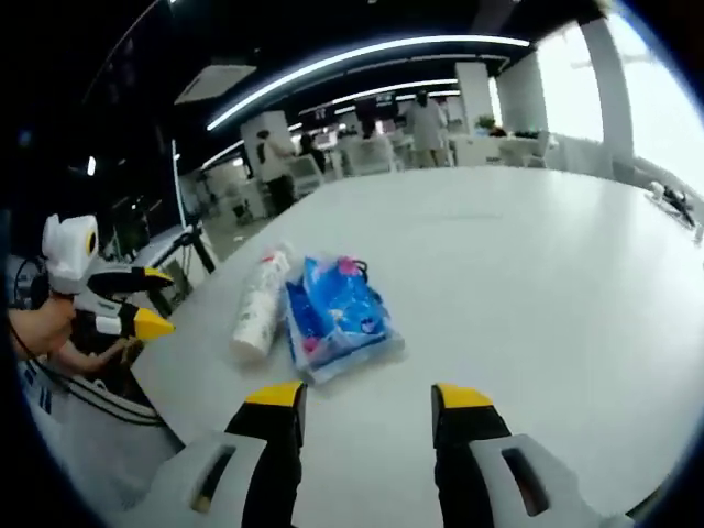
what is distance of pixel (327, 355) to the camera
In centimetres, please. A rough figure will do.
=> Pixel (327, 355) sits about 22 centimetres away.
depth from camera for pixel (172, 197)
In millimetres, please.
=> Depth: 409 millimetres.
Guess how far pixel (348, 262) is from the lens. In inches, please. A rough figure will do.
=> 12 inches from the camera.
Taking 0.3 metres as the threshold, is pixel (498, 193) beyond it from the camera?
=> yes
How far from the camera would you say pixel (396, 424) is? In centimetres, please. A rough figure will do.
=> About 18 centimetres from the camera.
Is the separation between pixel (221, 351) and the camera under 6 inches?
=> no
